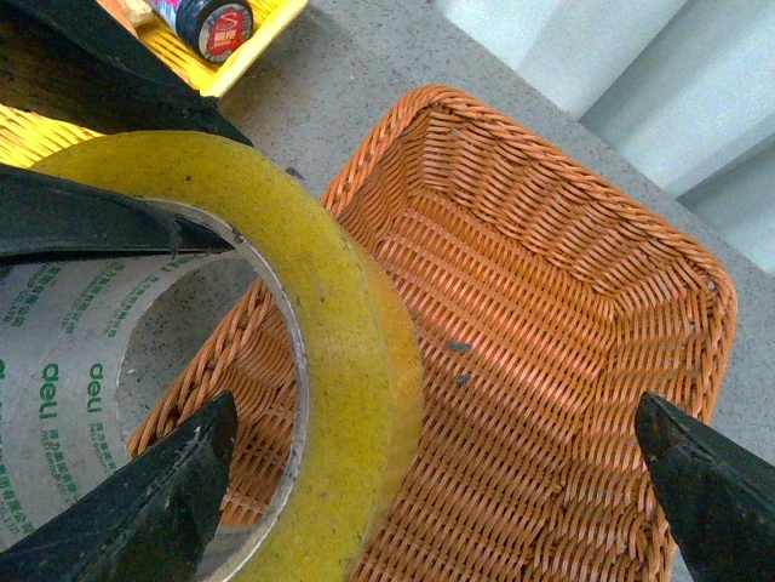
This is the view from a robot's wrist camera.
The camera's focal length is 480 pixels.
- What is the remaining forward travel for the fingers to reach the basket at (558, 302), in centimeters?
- Approximately 20.4 cm.
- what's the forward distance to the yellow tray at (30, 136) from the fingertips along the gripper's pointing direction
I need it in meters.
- I'd say 0.211 m.
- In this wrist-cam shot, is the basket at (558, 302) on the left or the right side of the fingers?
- Right!
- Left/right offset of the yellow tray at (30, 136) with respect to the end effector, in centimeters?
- It comes to 21.7 cm left.
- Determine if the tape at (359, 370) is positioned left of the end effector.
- yes
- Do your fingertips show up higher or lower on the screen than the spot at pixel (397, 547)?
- The fingertips are higher in the image.
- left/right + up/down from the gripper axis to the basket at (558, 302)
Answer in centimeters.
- The gripper should go 10.6 cm right and 9.6 cm down.
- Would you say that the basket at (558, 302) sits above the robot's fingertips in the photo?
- Yes.
